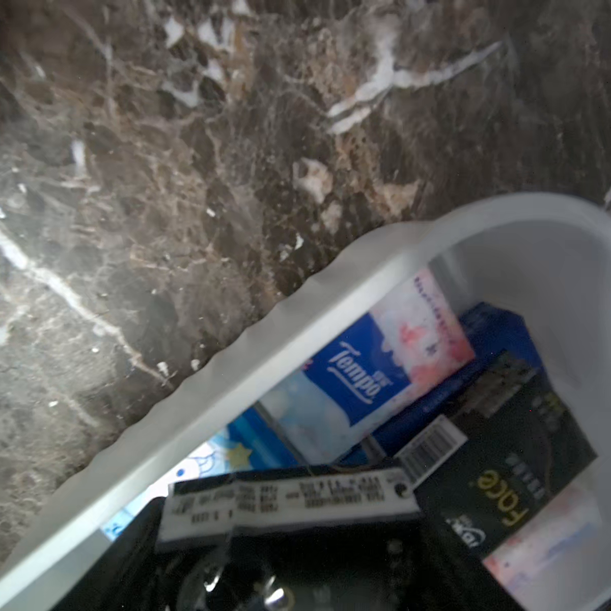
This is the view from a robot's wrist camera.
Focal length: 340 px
If the gripper moved left, as seen from its wrist camera, would that carry it toward the black Face pack at pixel (508, 476)?
Answer:
no
Would a person facing the camera see the dark blue pack at pixel (493, 328) to the left of the white label strip at pixel (286, 503)?
Answer:
yes
When packing items in order from the camera's right side to its left side, would the gripper be packed after the dark blue pack at pixel (493, 328)?
Answer:
yes
To keep a tool well away from the black Face pack at pixel (508, 476), on which side of the white-and-pink Tempo pack at pixel (371, 370) should it wait, left or right in the image?
Answer:
left
